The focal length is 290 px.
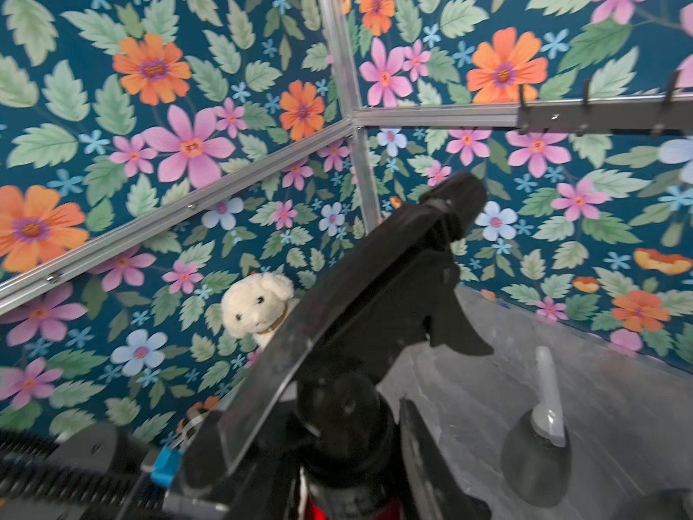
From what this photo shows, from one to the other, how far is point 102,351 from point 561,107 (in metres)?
0.816

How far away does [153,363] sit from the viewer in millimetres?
570

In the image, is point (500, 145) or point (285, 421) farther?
point (500, 145)

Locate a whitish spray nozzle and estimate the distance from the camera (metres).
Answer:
(548,396), 0.333 metres

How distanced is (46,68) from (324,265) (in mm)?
615

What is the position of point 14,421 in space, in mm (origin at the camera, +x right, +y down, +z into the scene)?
(-517, 234, 448)

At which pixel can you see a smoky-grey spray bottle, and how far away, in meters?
(533,455), 0.372 meters

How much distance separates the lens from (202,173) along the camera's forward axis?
528 mm

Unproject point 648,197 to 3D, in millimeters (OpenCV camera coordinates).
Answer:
(438, -85, 431)

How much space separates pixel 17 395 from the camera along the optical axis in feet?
1.451

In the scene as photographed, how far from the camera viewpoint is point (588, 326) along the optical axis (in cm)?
59.4

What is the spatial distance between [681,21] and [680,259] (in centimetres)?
30.0

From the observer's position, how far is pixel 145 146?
46.0 centimetres

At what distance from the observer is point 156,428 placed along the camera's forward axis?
610mm

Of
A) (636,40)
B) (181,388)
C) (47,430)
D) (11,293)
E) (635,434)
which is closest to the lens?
(636,40)

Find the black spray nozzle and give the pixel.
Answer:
(397, 279)

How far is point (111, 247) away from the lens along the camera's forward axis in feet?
1.477

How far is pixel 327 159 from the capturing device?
0.725 m

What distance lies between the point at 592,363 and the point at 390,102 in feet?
2.019

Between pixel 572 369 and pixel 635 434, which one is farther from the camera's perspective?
pixel 572 369
